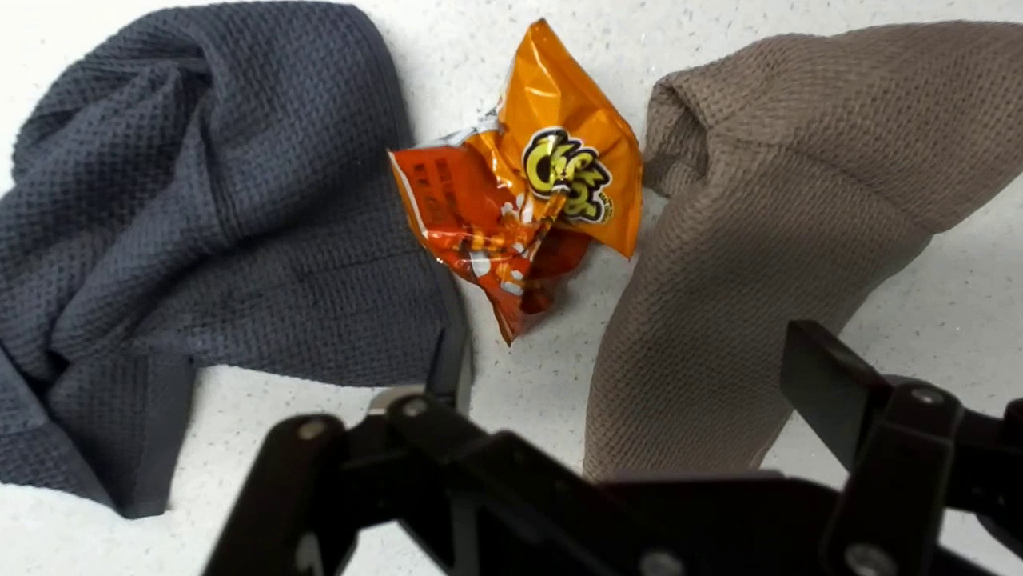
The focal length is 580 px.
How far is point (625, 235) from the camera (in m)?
0.276
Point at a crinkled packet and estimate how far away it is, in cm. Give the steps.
Position in the image: (523, 186)
Opposite edges: (436, 257), (616, 112)
Size in the image = √((616 − 436)² + (257 − 112)²) = 231 px
Physical size ≈ 10.2 cm
Distance = focal length × physical size / size in the image = 580 × 10.2 / 231 = 25.6 cm
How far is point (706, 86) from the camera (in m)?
0.266
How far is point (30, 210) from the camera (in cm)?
23.0
